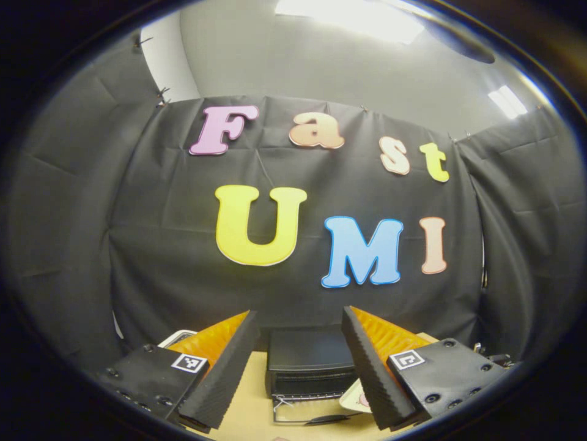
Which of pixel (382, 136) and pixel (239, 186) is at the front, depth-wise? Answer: pixel (239, 186)
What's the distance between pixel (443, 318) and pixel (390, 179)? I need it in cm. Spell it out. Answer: ninety-three centimetres
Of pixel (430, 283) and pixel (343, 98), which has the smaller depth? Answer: pixel (430, 283)
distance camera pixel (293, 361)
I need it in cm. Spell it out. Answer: thirty-nine centimetres
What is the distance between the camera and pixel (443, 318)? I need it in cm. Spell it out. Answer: seventy-two centimetres
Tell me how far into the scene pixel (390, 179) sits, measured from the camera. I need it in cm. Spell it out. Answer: eighty-three centimetres
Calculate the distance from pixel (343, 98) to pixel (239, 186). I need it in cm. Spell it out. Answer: one hundred ninety-seven centimetres
